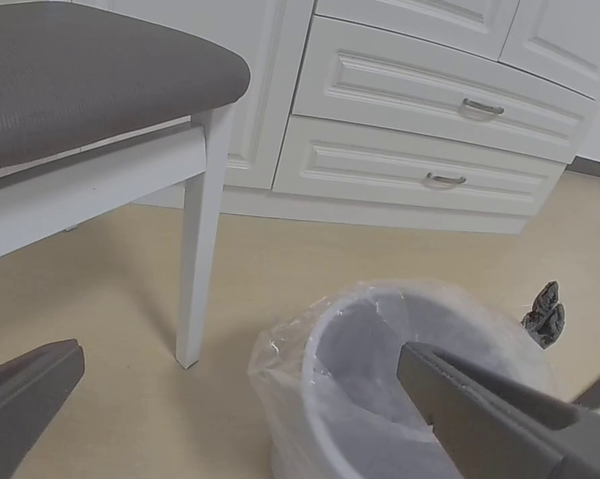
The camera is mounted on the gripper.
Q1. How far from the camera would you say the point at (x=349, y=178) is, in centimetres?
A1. 74.6

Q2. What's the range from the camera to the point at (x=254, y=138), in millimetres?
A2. 639

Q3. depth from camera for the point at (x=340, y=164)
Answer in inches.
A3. 28.2

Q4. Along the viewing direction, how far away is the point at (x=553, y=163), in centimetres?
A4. 82.4

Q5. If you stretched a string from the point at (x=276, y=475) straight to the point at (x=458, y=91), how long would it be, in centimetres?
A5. 71.1

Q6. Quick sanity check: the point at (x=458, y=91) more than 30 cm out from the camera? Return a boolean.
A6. true

